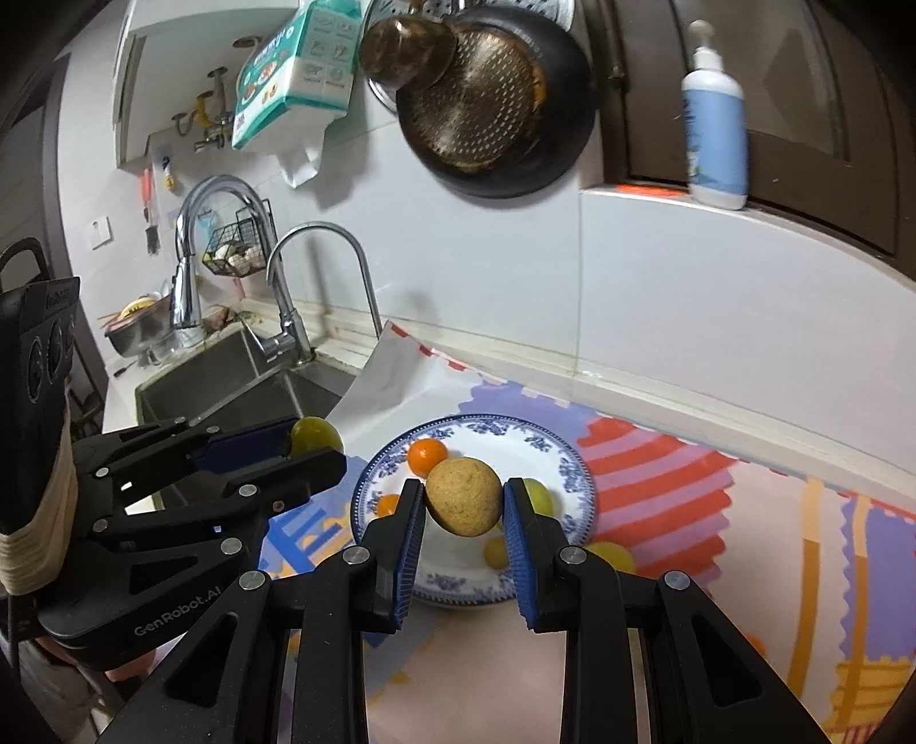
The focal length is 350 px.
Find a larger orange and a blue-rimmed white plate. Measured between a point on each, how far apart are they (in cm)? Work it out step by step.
Larger orange: at (424, 453), depth ≈ 31.8 cm
Blue-rimmed white plate: at (453, 574), depth ≈ 24.4 cm
Difference in the image plane ≈ 8.8 cm
Depth difference = 31.8 - 24.4 = 7.4 cm
Total distance = √(difference in the image plane² + depth difference²) = √(8.8² + 7.4²) = 11.5 cm
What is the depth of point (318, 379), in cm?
56.9
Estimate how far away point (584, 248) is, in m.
0.31
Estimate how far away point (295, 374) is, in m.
0.60
